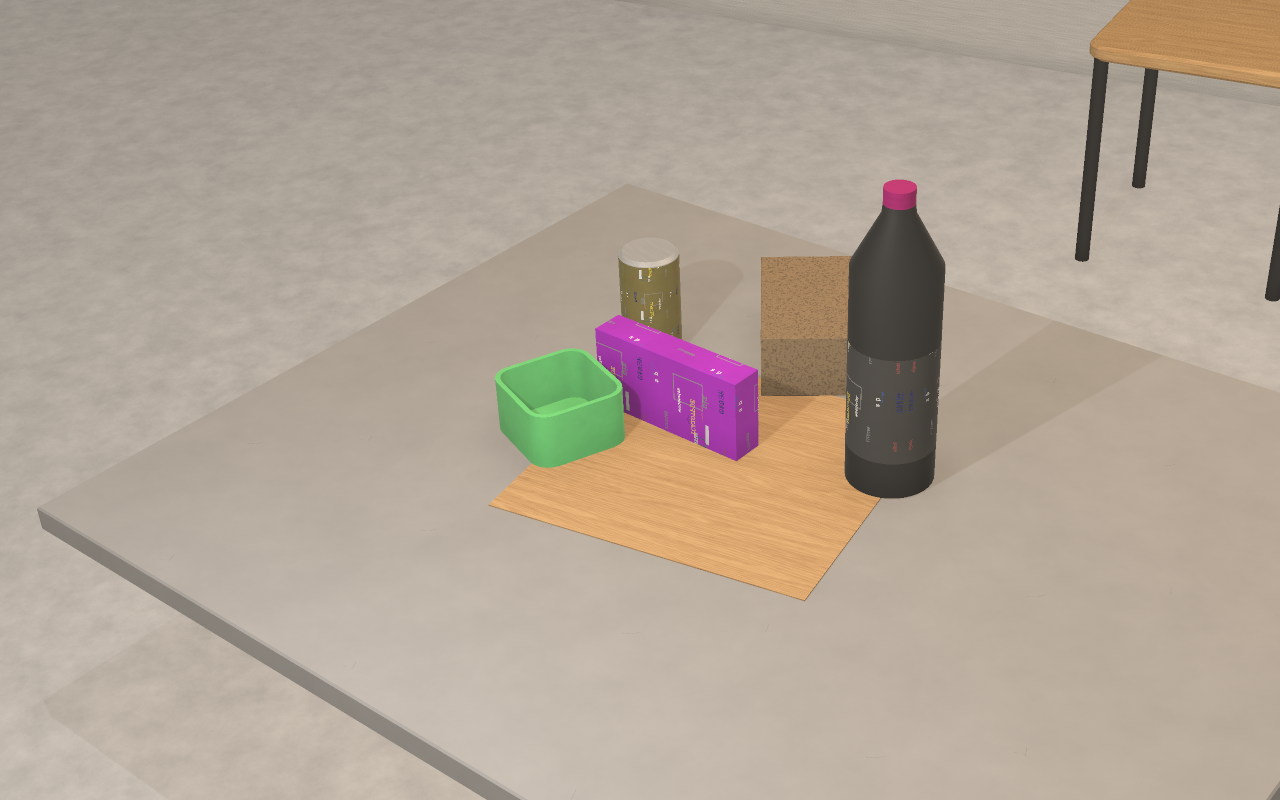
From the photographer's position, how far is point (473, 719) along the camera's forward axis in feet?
4.875

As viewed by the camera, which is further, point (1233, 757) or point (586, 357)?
point (586, 357)

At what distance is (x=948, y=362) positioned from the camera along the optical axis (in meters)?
1.937

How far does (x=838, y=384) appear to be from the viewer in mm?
1878

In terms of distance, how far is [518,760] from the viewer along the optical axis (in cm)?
144.2

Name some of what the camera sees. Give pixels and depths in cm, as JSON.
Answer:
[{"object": "bin", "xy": [556, 393], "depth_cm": 189.0}, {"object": "bottle", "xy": [894, 351], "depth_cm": 163.7}]

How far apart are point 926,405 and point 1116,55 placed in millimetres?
1914

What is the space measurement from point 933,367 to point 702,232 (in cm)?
62.2

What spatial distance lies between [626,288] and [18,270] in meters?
2.284

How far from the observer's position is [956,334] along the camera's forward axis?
1987mm

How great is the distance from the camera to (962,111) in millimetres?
4288

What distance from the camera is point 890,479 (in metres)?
1.712

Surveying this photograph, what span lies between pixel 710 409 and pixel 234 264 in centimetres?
221.7

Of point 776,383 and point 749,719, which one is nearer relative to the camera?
point 749,719

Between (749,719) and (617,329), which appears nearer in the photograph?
(749,719)

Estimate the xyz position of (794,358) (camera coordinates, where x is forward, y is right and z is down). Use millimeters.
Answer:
(1864, 162, -43)

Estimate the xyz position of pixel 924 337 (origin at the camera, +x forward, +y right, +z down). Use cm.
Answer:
(163.5, 26.1, -5.7)

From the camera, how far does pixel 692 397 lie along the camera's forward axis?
1792 mm
